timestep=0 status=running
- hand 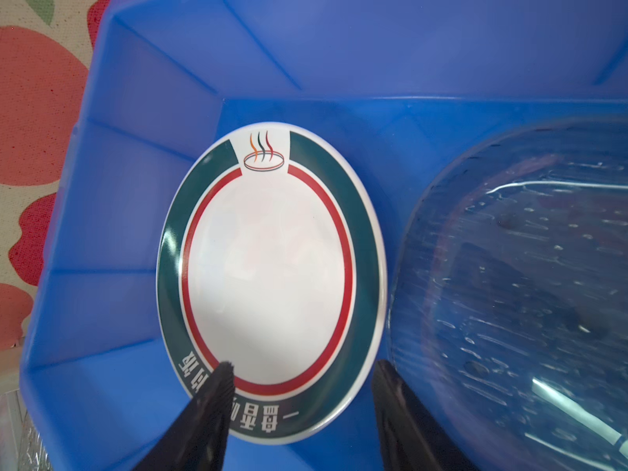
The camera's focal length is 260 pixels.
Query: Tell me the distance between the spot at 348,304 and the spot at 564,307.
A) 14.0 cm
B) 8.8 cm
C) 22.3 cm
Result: B)
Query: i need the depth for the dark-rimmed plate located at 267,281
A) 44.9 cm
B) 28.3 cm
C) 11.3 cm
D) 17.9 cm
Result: D)
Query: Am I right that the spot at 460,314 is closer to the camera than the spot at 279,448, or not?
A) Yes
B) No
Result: A)
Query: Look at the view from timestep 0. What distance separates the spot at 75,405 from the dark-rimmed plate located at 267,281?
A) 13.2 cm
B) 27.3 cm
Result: A)
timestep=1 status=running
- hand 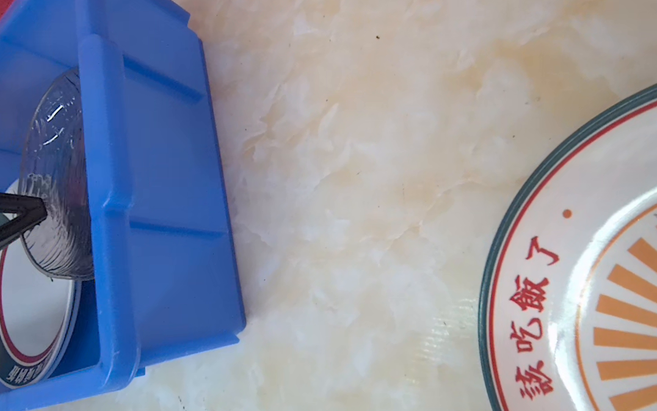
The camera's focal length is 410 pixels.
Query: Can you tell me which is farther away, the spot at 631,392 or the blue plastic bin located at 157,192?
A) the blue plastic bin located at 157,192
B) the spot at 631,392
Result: A)
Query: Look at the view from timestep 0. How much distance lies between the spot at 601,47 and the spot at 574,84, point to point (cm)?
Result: 2.0 cm
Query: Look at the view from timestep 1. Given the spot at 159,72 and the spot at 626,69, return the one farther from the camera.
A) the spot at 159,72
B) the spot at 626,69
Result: A)
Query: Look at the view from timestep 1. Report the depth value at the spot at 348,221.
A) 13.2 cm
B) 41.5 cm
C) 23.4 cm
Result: C)
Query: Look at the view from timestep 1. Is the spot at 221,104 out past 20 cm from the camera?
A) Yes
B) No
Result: A)
